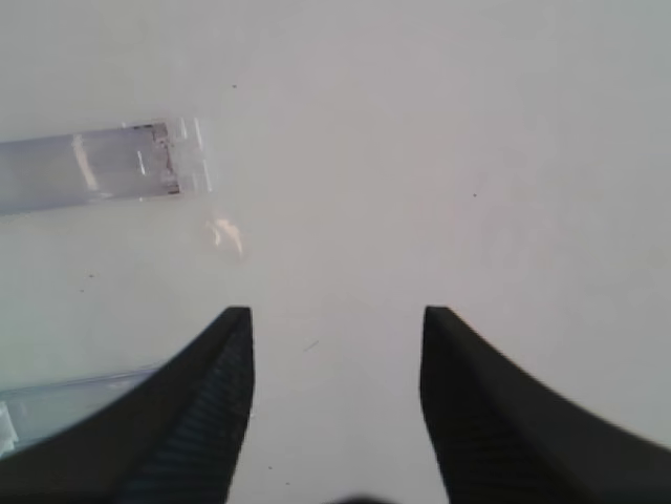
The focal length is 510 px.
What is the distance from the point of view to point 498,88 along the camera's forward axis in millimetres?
251

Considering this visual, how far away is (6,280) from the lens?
0.839ft

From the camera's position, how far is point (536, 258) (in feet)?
0.907

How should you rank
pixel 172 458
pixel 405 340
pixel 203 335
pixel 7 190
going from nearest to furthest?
pixel 172 458 → pixel 203 335 → pixel 7 190 → pixel 405 340

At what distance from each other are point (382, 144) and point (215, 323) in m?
0.167

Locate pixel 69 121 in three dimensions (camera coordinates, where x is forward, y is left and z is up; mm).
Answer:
(239, 124, 53)

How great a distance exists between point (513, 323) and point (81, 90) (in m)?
0.249

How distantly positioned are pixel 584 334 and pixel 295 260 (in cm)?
16.8

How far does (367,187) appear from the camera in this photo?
25.9cm

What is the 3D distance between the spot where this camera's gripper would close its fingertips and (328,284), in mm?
148

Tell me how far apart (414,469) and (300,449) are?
69 millimetres

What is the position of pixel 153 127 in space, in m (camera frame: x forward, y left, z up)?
(0.243, 0.087, 0.051)

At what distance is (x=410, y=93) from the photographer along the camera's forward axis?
0.249 metres

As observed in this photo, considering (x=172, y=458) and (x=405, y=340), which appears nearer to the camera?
(x=172, y=458)

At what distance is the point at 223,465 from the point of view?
0.096 m

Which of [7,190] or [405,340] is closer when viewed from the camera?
[7,190]

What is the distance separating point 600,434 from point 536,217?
0.710 feet

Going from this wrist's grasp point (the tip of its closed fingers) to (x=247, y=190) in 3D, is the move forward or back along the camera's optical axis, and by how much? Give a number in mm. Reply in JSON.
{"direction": "forward", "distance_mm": 132}

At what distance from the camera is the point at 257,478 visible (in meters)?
0.297

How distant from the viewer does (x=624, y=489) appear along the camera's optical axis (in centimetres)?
5.3

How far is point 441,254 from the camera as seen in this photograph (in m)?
0.272

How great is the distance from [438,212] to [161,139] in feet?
0.465

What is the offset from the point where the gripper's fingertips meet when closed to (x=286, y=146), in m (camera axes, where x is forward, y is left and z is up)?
(0.128, 0.025, 0.069)

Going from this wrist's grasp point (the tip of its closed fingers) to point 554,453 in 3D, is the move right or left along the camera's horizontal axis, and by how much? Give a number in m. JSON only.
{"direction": "right", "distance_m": 0.027}

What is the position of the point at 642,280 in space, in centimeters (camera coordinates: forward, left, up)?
(28.5, -16.7, -2.5)

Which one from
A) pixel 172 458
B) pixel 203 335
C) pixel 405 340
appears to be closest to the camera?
pixel 172 458

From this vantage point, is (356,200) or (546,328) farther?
(546,328)
